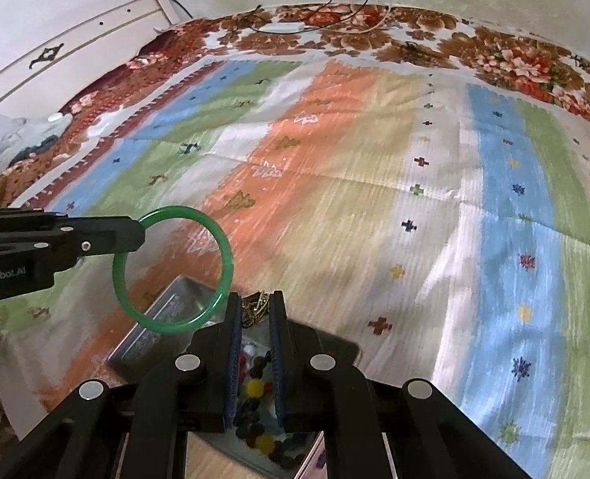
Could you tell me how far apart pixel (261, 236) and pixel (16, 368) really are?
31.0 cm
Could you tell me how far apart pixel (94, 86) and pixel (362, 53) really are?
80.3 cm
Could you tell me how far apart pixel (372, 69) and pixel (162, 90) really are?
50.4 cm
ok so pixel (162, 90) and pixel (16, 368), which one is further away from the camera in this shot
Pixel (162, 90)
